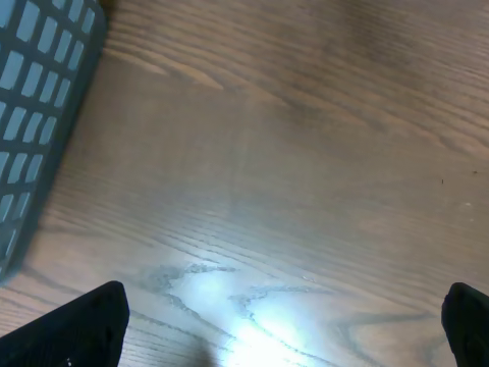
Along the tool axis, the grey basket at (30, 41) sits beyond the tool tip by 187 millimetres.
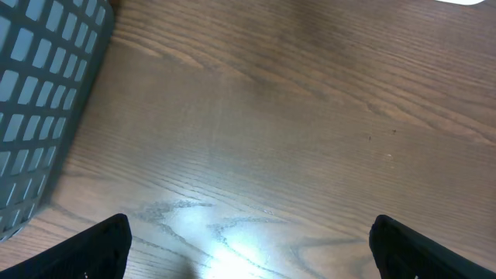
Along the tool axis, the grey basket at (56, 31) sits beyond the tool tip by 187 millimetres.
